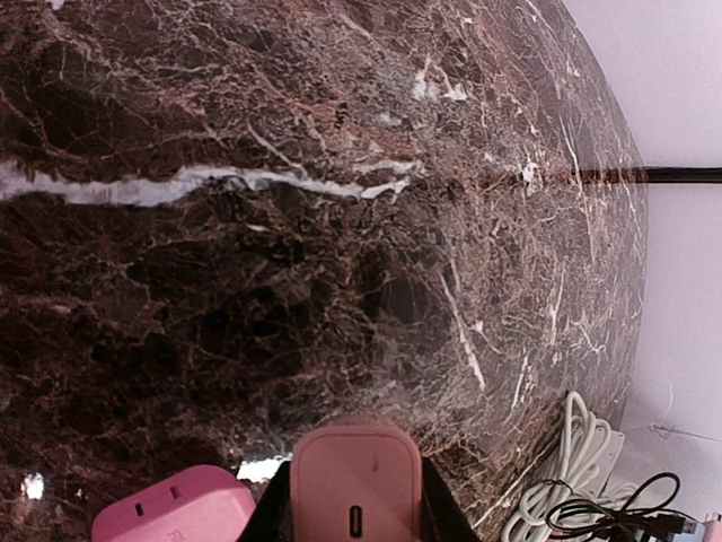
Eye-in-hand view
What's the sideways correction so the jaws line up with the plug at pixel (199, 505), in inches? Left 1.8 in.
